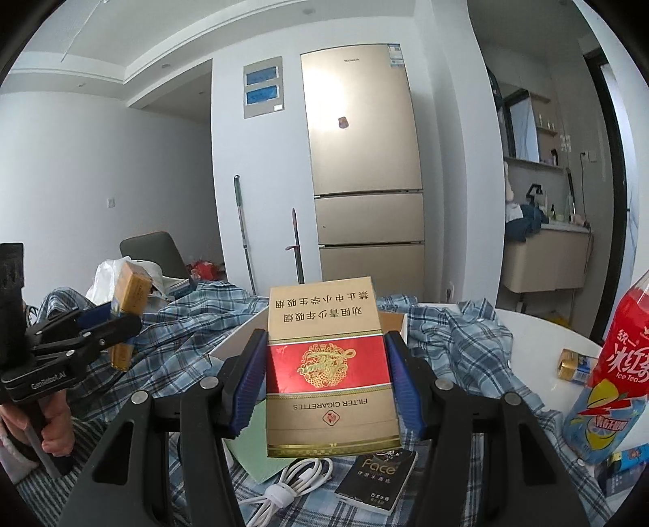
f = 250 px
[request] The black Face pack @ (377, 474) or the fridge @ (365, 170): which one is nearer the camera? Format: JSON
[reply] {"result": "black Face pack"}
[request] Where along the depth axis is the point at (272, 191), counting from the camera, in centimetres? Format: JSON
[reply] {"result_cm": 169.6}
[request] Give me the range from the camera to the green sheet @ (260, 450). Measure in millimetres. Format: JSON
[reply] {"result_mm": 178}
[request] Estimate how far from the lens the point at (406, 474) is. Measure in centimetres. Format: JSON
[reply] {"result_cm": 14.1}
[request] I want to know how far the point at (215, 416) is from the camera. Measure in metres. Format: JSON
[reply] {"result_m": 0.062}
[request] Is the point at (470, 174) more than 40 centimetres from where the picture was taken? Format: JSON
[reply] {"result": true}
